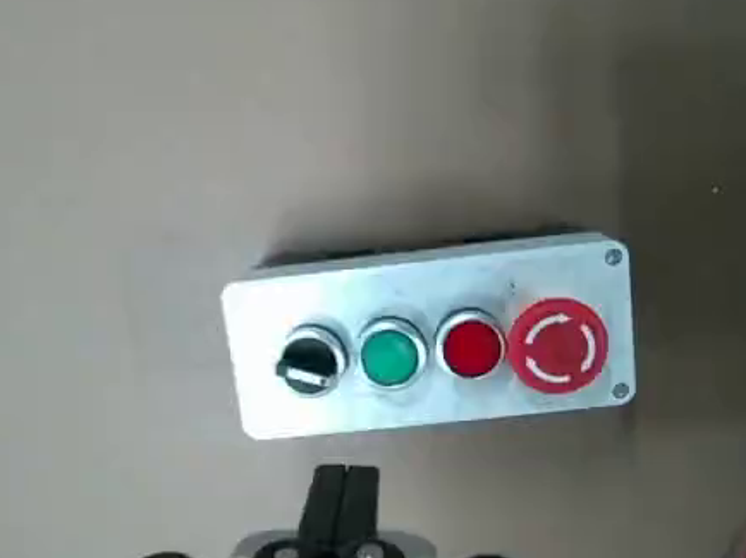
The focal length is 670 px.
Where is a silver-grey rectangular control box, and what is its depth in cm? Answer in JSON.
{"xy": [428, 337], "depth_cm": 27.8}
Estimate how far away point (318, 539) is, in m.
0.12
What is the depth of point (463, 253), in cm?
28.2
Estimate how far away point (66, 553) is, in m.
0.38
